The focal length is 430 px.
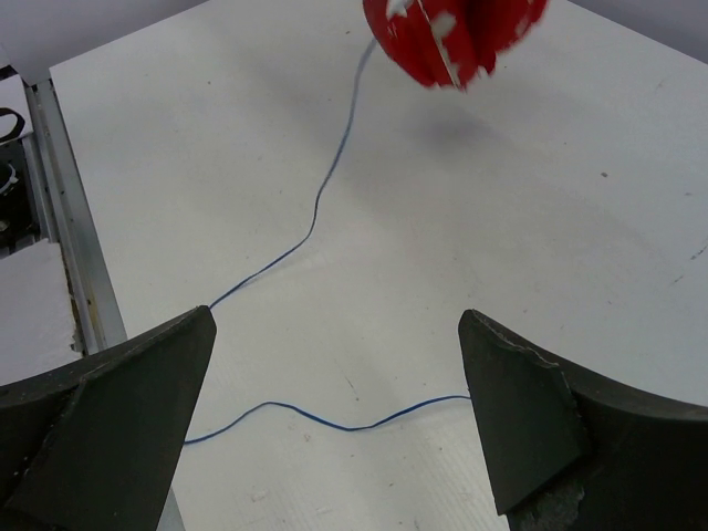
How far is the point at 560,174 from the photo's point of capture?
0.440m

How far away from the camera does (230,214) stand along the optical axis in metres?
0.475

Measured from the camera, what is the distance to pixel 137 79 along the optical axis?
0.663 metres

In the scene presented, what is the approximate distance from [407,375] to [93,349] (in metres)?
0.299

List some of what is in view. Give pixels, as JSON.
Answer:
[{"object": "cable", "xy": [330, 424]}]

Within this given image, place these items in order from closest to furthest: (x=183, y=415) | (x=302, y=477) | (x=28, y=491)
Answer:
(x=28, y=491), (x=183, y=415), (x=302, y=477)

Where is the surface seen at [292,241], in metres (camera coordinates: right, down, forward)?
(-0.063, -0.031, 0.441)

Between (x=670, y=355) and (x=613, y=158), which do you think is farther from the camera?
(x=613, y=158)

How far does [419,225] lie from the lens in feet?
1.410

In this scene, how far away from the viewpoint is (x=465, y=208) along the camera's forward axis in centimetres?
43.3

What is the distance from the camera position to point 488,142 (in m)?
0.479

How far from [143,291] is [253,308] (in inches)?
4.85

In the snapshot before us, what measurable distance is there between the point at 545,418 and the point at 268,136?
1.695 ft

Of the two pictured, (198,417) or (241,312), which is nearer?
(198,417)

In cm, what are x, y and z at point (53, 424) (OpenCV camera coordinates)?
(-5.0, 2.5, 7.1)

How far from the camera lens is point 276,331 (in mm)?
388

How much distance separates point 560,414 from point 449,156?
0.430m

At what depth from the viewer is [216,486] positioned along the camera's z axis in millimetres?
323
